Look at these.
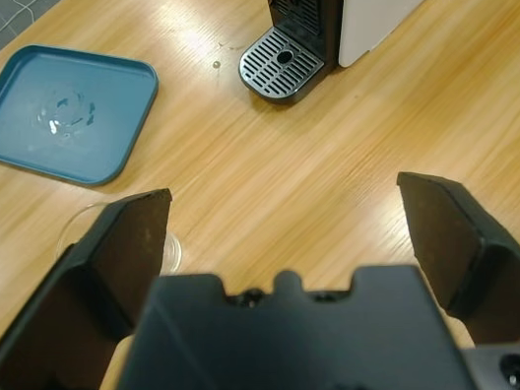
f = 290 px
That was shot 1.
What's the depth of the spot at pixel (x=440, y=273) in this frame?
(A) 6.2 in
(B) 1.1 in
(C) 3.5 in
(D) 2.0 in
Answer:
C
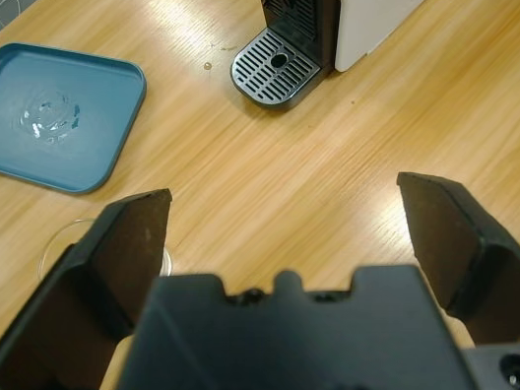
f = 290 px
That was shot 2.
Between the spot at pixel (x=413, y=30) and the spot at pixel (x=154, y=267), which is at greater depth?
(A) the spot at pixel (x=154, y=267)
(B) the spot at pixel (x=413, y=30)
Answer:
B
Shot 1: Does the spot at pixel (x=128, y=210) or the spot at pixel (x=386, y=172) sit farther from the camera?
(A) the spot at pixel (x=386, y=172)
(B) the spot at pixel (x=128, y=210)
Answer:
A
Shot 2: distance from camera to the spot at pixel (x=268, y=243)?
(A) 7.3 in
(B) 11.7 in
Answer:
B
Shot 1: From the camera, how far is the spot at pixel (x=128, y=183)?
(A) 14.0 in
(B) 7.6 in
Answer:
A
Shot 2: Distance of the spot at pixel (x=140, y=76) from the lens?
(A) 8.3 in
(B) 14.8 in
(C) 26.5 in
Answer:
B
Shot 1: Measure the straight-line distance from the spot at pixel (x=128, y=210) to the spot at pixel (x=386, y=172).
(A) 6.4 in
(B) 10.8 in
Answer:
B
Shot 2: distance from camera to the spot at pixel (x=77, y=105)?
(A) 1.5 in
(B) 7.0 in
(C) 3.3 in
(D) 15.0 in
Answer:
D
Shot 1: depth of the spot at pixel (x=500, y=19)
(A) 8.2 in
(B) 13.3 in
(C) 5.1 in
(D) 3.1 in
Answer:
B
